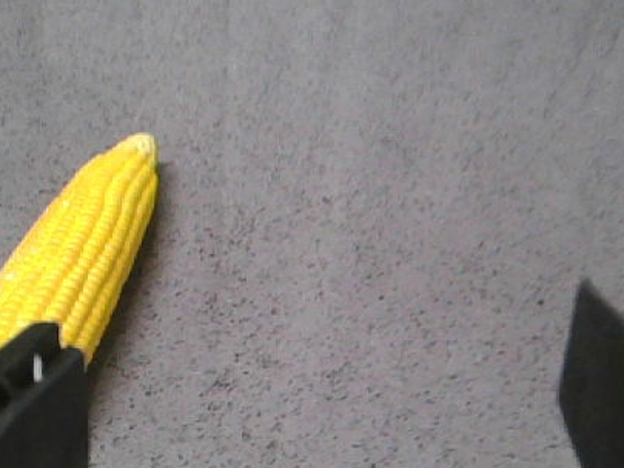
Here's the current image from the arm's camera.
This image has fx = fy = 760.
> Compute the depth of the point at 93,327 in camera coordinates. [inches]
12.4 in
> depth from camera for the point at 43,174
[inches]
16.7 in
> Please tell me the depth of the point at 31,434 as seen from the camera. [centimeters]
9.9 cm
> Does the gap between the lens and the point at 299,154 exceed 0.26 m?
Yes
